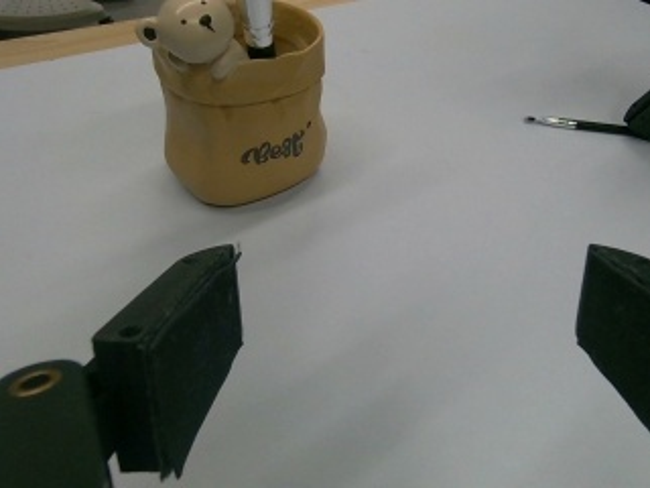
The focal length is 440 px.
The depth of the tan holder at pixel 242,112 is 19.8 cm.
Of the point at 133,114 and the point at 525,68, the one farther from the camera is the point at 525,68.
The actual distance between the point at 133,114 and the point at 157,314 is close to 25.9 cm.
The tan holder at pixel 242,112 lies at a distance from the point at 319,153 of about 5.8 cm.
